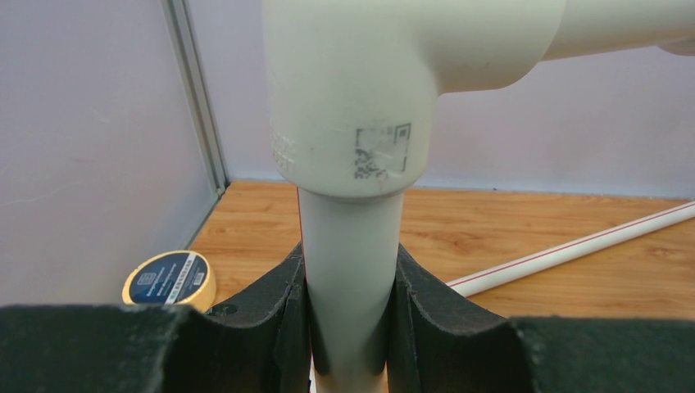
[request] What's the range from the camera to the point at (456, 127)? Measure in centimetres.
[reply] 64.7
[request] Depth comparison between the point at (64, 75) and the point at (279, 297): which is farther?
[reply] point at (64, 75)
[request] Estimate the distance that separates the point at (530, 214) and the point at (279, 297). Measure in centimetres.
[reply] 63.1
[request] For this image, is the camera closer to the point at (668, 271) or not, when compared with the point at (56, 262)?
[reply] no
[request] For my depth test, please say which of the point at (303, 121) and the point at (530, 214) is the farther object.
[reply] point at (530, 214)
